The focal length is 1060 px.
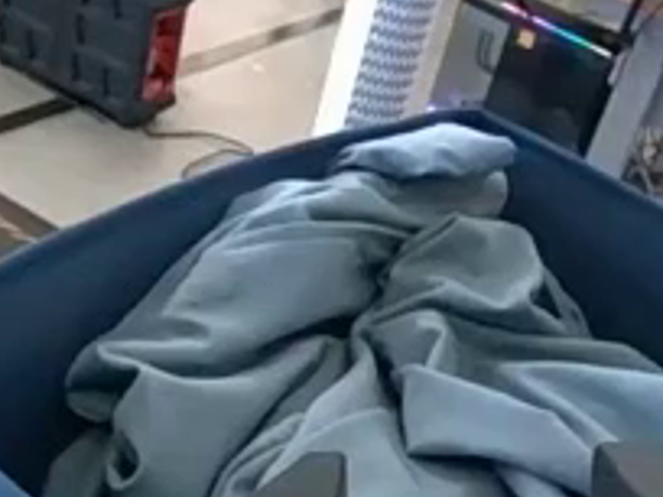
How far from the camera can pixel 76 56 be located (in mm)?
2710

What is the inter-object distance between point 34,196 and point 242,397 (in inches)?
79.81

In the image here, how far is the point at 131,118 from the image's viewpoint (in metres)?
2.689

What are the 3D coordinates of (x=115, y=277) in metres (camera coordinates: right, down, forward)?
(-0.084, 0.012, 0.415)

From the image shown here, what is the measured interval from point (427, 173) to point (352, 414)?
5.89 inches

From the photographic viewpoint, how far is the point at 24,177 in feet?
7.776

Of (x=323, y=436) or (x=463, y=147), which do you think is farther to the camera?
(x=463, y=147)

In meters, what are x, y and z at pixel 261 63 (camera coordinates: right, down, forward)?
(-0.212, -0.564, 3.269)

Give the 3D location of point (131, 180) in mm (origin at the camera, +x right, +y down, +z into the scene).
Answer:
(-462, -156, 2469)

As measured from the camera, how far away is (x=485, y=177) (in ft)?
1.674

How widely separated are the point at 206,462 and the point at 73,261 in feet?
0.311

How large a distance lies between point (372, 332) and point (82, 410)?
0.417 ft

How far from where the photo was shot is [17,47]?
280.3 cm

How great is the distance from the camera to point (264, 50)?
3.357m

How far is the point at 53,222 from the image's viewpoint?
2.229 metres

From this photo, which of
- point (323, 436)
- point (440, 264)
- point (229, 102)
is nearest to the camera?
point (323, 436)

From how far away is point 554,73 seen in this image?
252.5cm

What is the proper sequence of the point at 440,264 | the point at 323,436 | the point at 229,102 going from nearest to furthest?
1. the point at 323,436
2. the point at 440,264
3. the point at 229,102

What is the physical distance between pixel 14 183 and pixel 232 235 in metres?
2.013

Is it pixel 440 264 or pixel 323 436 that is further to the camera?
pixel 440 264

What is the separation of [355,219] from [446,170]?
0.055 meters

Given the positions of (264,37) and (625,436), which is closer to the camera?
(625,436)

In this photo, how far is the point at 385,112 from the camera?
75.92 inches
